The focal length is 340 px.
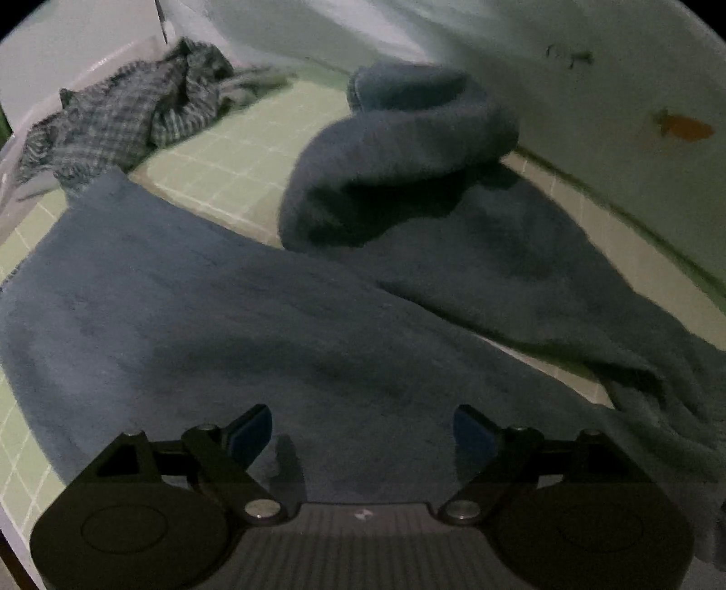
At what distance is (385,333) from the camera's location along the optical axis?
0.650 ft

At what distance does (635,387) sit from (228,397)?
0.918 feet

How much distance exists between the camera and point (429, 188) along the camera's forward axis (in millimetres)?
249

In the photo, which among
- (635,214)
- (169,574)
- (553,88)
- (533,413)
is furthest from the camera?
(635,214)

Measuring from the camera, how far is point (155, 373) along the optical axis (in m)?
0.181

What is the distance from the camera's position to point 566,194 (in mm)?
303

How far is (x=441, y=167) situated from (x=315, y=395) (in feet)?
0.586

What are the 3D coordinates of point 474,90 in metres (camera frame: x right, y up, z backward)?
(0.097, 0.206, -0.226)

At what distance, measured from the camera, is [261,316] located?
20.2cm

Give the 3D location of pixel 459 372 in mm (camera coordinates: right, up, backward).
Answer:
(57, -26, -192)

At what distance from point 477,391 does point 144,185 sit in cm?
35.4

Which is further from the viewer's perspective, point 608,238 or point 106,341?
point 608,238

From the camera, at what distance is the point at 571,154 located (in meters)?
0.289

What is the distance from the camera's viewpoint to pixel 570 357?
20.7 centimetres

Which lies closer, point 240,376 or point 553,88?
point 240,376

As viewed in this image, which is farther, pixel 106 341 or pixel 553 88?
pixel 553 88

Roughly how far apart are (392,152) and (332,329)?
129 millimetres

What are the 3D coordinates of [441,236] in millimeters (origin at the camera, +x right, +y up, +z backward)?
(58, 69, -239)

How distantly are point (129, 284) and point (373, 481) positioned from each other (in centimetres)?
22.5

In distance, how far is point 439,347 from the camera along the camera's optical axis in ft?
0.649

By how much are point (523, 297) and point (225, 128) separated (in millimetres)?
360

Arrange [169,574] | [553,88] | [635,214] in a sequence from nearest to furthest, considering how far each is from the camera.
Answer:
[169,574] < [553,88] < [635,214]

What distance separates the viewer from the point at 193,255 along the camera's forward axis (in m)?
0.223
